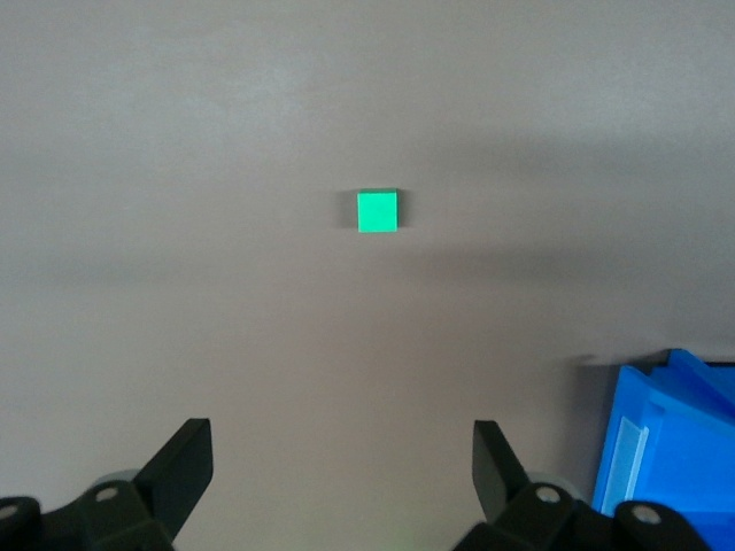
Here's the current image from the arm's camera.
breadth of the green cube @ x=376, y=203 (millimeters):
36
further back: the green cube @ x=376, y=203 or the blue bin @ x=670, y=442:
blue bin
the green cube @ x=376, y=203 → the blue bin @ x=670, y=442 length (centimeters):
43.7
